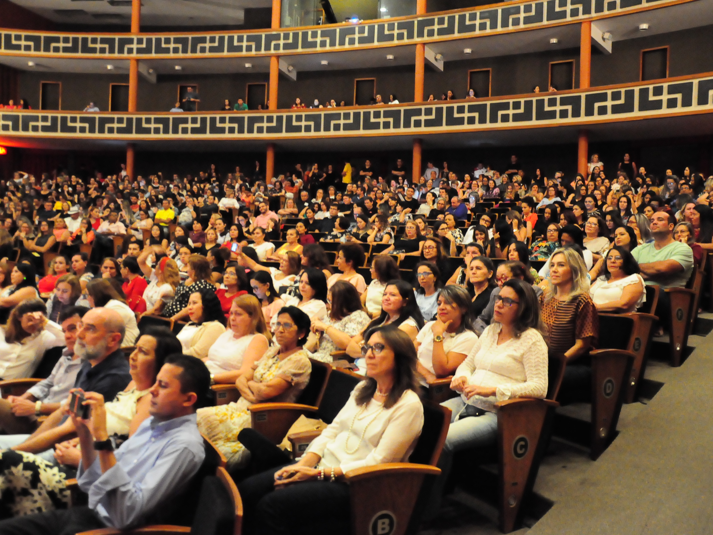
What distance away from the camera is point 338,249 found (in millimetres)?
4902

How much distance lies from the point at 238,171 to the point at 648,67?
8.00 m

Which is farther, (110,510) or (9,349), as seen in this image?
(9,349)

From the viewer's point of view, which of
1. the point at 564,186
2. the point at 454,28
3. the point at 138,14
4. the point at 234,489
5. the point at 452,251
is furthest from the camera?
the point at 138,14

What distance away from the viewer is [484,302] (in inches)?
139

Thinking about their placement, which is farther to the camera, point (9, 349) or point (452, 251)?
point (452, 251)

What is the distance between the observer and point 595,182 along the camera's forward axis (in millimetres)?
8496

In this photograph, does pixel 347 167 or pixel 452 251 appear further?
pixel 347 167

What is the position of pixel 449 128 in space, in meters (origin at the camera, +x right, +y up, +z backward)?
(1.66, 2.48, -11.26)

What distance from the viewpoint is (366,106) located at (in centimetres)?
1209

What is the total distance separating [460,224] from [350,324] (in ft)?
15.0

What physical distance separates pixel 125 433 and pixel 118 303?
1430 mm

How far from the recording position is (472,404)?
246 cm

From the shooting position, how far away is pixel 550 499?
2378 mm

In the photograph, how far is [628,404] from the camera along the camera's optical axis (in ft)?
10.1

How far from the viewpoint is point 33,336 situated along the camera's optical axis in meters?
3.14

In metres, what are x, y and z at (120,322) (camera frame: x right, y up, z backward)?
(-0.95, -0.22, -2.52)

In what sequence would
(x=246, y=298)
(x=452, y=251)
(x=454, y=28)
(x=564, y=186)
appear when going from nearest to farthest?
(x=246, y=298) → (x=452, y=251) → (x=564, y=186) → (x=454, y=28)

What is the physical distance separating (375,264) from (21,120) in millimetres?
12469

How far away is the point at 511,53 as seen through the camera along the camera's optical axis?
12644mm

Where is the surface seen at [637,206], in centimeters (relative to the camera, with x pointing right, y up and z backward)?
(298, 65, -670)

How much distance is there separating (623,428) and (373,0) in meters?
14.7

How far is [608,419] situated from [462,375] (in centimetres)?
73
